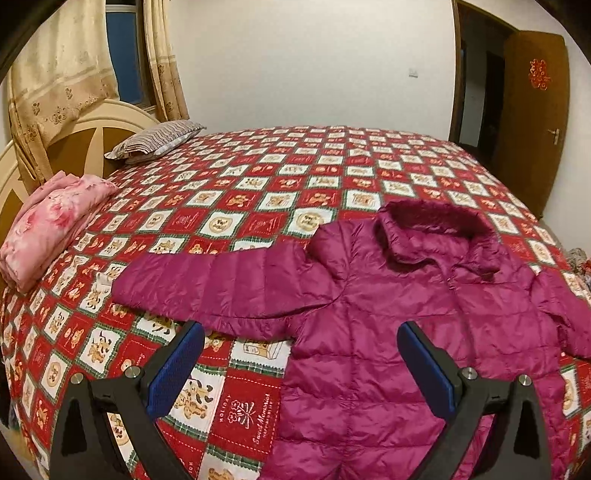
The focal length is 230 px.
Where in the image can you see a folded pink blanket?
[52, 229]

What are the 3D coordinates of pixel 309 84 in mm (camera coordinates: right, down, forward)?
(111, -1303, 1634)

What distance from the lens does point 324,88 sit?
164.3cm

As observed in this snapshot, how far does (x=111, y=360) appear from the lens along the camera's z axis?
0.21m

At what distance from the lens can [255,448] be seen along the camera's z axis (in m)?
0.15

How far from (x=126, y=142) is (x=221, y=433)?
1391 millimetres

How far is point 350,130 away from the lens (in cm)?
108.2

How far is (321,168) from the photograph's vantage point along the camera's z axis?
64.6 cm

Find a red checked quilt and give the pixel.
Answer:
(297, 172)

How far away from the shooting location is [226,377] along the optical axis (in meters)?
0.22

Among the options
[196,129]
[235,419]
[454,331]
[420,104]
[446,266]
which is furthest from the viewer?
[420,104]

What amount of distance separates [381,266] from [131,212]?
2.160 feet

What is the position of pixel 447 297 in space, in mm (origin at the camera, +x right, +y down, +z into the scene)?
(204, 74, 259)

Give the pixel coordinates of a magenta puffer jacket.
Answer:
[392, 308]

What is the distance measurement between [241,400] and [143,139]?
1279 millimetres

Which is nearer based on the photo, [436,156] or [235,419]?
[235,419]

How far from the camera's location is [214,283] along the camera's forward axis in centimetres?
31.5

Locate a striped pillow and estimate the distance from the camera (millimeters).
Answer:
(158, 140), 1005 millimeters

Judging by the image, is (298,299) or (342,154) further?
(342,154)

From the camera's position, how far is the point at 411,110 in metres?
1.65

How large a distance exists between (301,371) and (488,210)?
1.946ft
